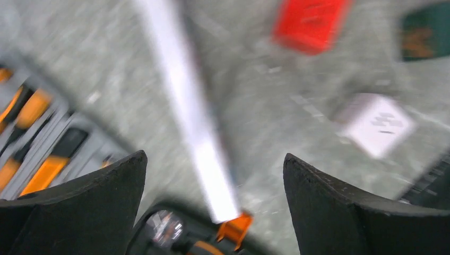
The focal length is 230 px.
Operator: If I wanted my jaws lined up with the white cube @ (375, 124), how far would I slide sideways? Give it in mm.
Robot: 175 millimeters right
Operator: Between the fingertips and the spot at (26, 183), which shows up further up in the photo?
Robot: the fingertips
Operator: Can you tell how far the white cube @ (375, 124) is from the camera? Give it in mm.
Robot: 254 millimeters
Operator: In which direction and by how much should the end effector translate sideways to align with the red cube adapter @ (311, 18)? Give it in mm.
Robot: 95 millimeters right
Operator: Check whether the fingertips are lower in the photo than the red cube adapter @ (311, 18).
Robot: yes
